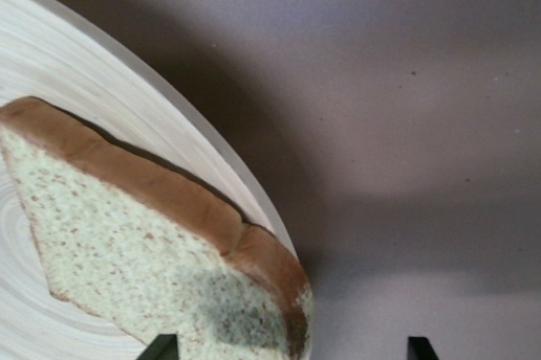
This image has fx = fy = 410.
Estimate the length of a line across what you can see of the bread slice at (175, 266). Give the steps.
Actual span ≈ 13.6 cm
Edges: (13, 177), (307, 339)
Apparent span = √((307 - 13)² + (339 - 177)²) = 336 px
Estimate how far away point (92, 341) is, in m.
0.26
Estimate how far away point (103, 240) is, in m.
0.16
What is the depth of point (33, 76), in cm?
14.7
